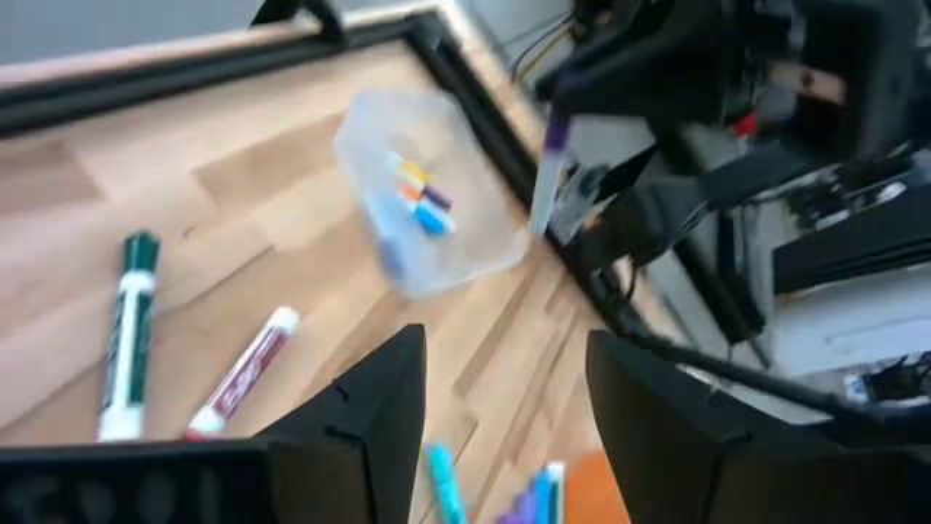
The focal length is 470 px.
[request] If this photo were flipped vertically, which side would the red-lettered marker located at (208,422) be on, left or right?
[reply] left
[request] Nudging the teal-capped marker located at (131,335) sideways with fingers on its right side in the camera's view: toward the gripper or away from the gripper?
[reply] away from the gripper
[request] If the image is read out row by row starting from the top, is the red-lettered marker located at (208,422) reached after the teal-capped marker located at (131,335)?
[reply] yes
